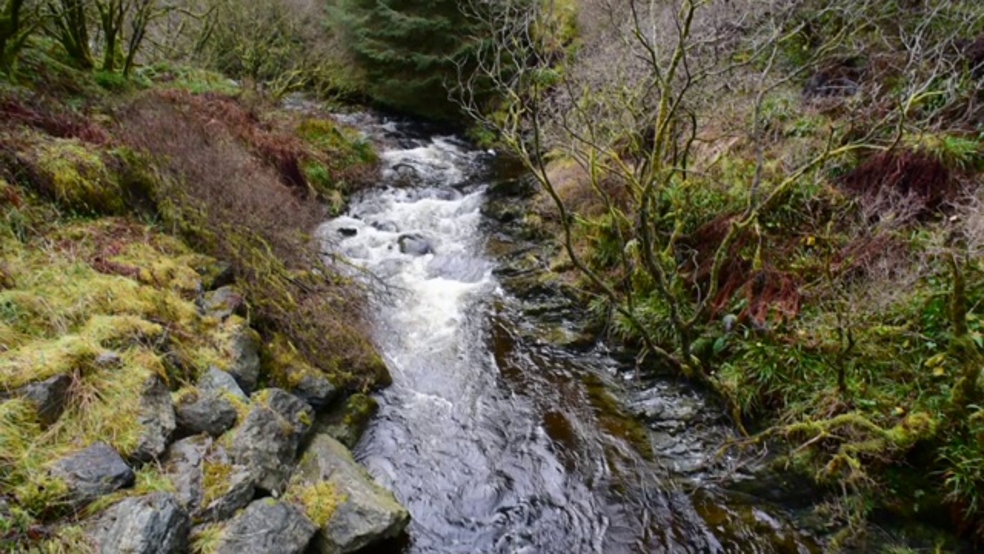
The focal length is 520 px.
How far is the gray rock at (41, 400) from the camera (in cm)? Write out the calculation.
Edges: (33, 409), (71, 377)
Real size: about 27.9 cm
Size in the image = sqrt((71 - 33)^2 + (409 - 377)^2) = 50 px
Depth = focal length * real size / size in the image = 520 * 27.9 / 50 = 290.2 cm
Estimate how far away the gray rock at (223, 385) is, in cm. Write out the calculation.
Edges: (197, 383), (247, 397)
Real size: about 38.4 cm
Size in the image = sqrt((247 - 197)^2 + (397 - 383)^2) = 52 px
Depth = focal length * real size / size in the image = 520 * 38.4 / 52 = 384.0 cm
